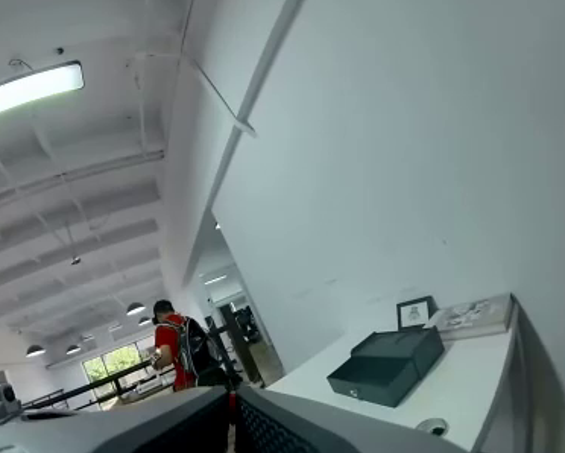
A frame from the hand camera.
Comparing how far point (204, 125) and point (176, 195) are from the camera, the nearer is point (204, 125).
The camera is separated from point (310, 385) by 70 cm.
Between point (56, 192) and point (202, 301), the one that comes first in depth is point (56, 192).
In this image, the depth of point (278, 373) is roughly 289 cm.
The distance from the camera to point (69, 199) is 250 cm.
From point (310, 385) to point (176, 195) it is 272 cm.
